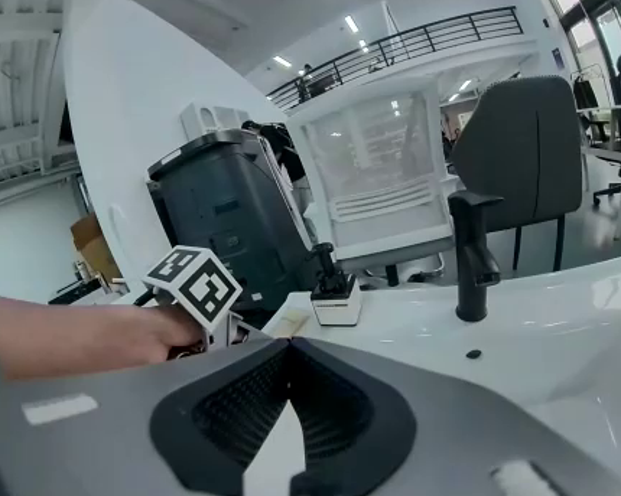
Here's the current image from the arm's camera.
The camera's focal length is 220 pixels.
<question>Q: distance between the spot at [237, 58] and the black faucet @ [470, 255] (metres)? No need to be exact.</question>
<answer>6.6 metres</answer>
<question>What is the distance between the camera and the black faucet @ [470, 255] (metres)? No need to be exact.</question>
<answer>0.2 metres</answer>
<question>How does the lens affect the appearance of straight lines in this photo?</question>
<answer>The wide-angle lens makes straight lines appear noticeably curved, especially toward the edges.</answer>
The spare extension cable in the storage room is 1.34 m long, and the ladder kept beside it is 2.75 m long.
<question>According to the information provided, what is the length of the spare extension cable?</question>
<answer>The spare extension cable is 1.34 m long.</answer>
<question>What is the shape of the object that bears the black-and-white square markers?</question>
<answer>A cube</answer>
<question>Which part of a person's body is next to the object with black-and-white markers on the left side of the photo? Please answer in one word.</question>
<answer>Hand</answer>
